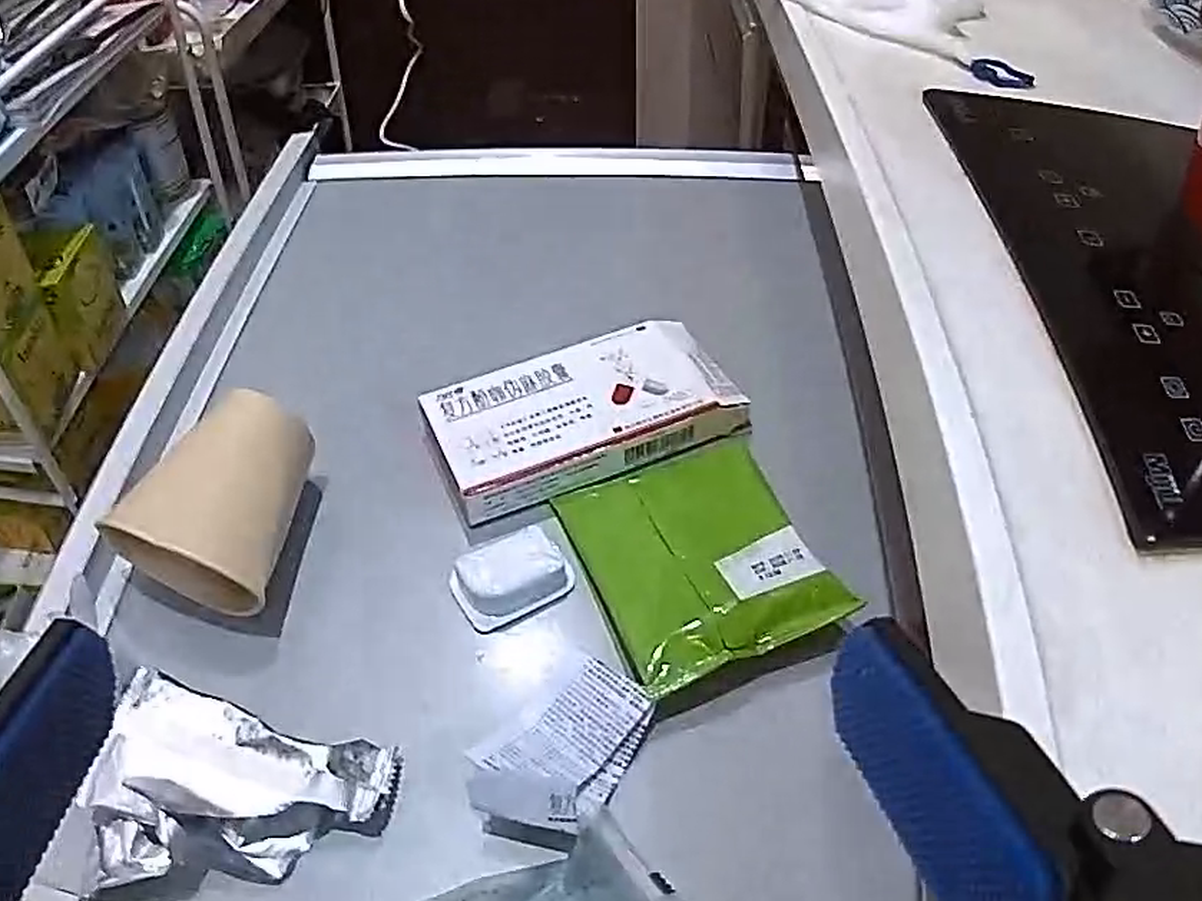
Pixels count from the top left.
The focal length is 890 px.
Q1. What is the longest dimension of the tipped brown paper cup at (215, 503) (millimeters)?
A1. 95 mm

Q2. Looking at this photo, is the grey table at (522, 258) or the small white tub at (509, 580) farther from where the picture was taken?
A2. the grey table

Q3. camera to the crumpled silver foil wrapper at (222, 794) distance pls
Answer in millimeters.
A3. 287 mm

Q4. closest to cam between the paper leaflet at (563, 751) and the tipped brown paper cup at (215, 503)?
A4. the paper leaflet

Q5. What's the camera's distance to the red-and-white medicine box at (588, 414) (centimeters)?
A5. 40.1 cm

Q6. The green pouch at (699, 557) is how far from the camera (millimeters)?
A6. 343 mm

